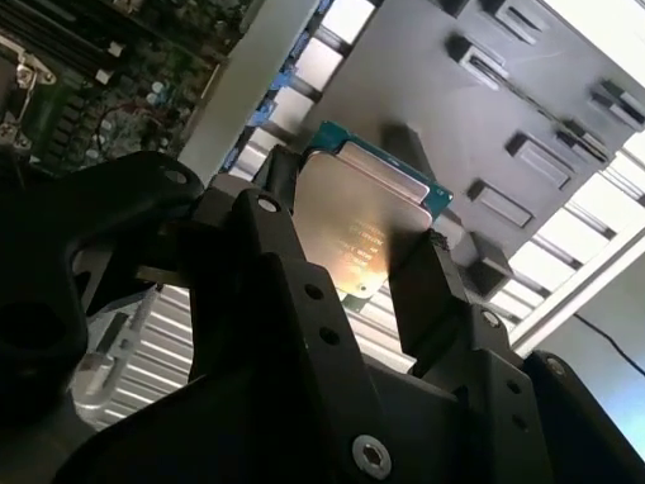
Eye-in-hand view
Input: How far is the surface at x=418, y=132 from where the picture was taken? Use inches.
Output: 14.8 inches or so.
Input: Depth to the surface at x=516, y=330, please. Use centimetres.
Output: Around 49.5 centimetres.
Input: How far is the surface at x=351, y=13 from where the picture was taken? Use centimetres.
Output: About 33.6 centimetres from the camera.
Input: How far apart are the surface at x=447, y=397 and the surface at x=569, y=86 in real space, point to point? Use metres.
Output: The distance is about 0.340 metres.
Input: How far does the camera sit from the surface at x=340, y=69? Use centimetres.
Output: Maybe 35.2 centimetres.
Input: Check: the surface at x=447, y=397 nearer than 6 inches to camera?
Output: Yes.
